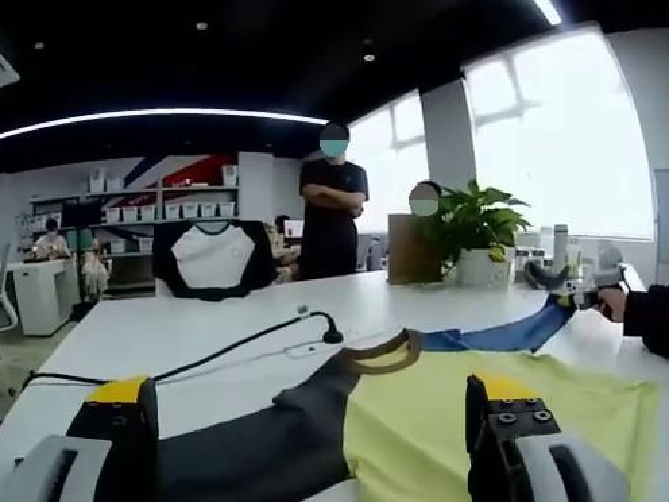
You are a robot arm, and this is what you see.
The camera sees pixel [127, 404] at a depth of 0.07 m.
Pixel [422, 250] has a depth from the camera of 1.00 m.
The camera is separated from pixel [390, 155] by 3.61 m.
